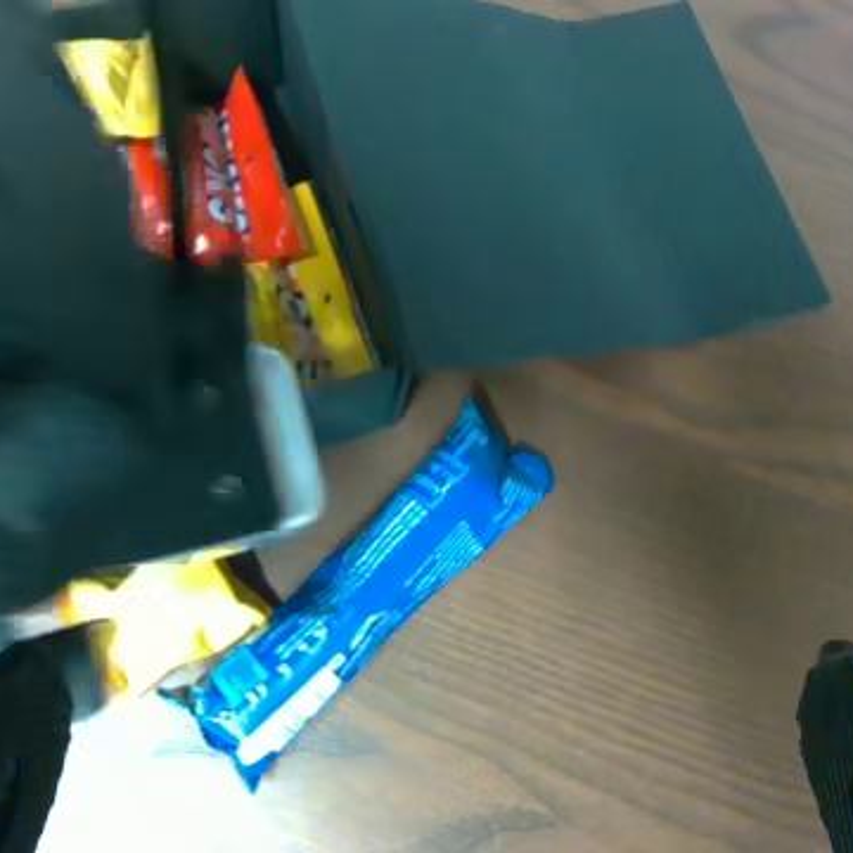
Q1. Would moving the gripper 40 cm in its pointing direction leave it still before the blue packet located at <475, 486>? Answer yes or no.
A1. no

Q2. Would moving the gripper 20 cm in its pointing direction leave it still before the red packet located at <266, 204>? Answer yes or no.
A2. yes

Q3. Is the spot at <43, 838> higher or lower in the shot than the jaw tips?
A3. lower

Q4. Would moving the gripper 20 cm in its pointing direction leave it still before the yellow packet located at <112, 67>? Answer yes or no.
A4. yes

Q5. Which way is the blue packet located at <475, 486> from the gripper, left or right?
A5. right

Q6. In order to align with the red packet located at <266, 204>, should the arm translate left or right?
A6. left

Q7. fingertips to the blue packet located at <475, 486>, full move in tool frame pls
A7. 2.0 cm right, 8.6 cm down, 20.8 cm forward

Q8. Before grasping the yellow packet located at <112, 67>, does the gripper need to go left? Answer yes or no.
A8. yes

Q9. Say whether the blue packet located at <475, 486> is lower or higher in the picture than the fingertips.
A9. higher

